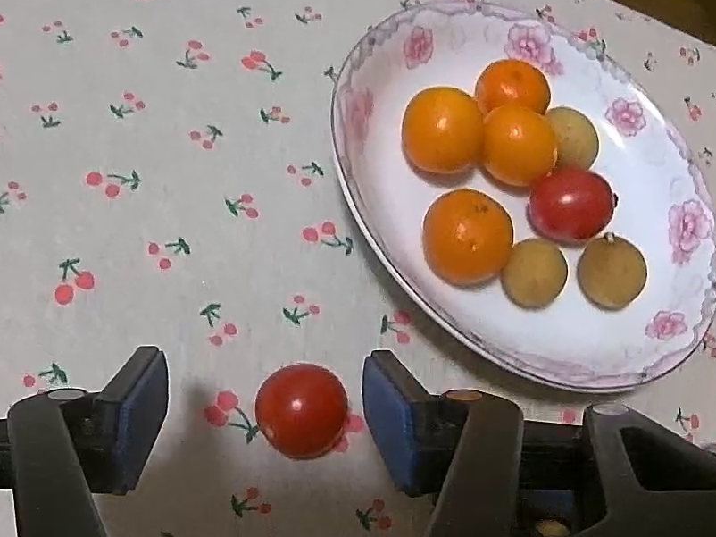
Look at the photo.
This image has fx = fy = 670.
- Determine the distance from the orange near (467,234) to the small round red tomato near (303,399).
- 0.083 metres
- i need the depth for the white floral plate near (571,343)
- 0.240 metres
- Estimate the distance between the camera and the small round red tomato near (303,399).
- 0.196 metres
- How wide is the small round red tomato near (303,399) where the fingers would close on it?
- 0.028 metres
